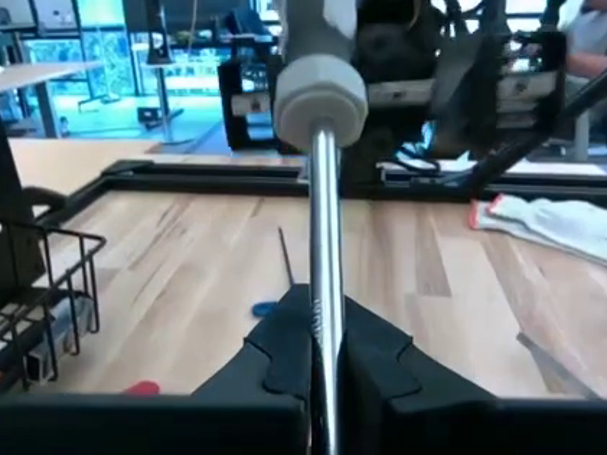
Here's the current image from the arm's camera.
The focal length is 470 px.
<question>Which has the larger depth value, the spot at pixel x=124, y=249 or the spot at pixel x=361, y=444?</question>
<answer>spot at pixel x=124, y=249</answer>
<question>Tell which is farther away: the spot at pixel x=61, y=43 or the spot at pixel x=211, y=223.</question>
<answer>spot at pixel x=61, y=43</answer>
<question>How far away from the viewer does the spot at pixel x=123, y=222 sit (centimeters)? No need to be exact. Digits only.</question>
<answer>57</answer>
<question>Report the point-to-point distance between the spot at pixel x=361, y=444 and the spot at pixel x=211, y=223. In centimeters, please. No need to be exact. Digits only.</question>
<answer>51</answer>
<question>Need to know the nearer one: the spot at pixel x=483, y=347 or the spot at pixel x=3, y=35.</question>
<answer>spot at pixel x=483, y=347</answer>
